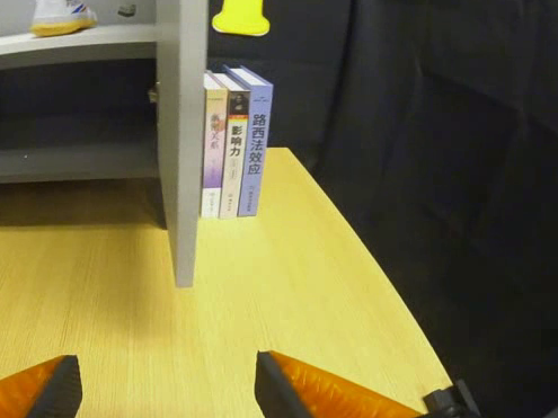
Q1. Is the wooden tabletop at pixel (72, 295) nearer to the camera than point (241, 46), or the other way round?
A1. When point (241, 46) and the wooden tabletop at pixel (72, 295) are compared by distance to the camera, the closer is the wooden tabletop at pixel (72, 295).

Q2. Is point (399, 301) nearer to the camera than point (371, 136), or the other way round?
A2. When point (371, 136) and point (399, 301) are compared by distance to the camera, the closer is point (399, 301).

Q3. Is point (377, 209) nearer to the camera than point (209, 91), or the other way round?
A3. When point (209, 91) and point (377, 209) are compared by distance to the camera, the closer is point (209, 91).

